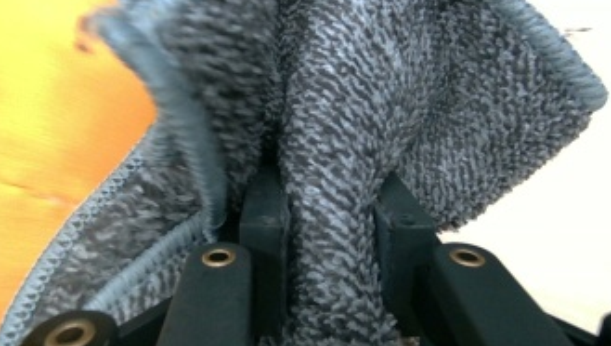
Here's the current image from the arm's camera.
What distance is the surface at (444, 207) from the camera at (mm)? Around 106 millimetres.
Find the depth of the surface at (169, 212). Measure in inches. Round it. Around 3 inches.
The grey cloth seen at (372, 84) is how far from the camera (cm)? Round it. Around 9 centimetres.
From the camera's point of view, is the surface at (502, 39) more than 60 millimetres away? Yes.
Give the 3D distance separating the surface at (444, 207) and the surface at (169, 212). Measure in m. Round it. Around 0.07 metres.
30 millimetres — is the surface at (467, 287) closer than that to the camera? No.
